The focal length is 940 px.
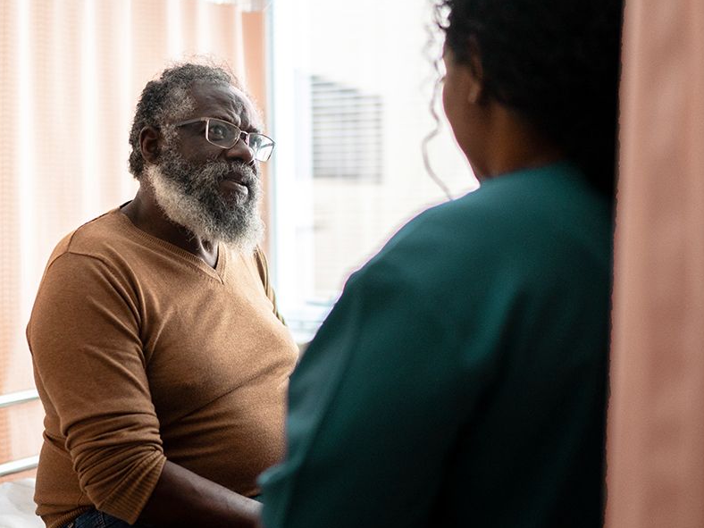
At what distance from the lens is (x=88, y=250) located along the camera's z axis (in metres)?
1.59

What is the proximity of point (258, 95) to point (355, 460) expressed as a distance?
100 inches

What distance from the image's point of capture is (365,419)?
70cm

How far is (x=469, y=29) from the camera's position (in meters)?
0.83

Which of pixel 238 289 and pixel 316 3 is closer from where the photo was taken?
pixel 238 289

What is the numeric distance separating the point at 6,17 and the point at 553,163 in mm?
1780

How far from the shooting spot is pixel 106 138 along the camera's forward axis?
255 cm

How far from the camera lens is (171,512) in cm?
145

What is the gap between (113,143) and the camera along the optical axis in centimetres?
257

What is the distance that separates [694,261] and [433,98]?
0.41 metres

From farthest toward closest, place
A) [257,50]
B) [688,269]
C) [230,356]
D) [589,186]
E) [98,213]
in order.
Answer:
[257,50] → [98,213] → [230,356] → [589,186] → [688,269]

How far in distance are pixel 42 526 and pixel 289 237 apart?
1.58 meters

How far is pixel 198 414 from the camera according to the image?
1.61 m

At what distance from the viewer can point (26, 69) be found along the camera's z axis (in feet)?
7.48

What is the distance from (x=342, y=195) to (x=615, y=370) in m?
2.52

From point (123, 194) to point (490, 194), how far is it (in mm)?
1964

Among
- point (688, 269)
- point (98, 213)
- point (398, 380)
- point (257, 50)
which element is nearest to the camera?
point (688, 269)

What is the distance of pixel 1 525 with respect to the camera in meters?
1.90

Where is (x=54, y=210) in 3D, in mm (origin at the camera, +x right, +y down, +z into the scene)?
(-769, -139, 2382)

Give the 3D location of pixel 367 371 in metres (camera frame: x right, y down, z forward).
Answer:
(0.01, 0.08, 0.70)

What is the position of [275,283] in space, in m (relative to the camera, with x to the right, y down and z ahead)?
(-0.27, 0.07, 3.29)

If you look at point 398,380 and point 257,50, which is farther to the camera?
point 257,50
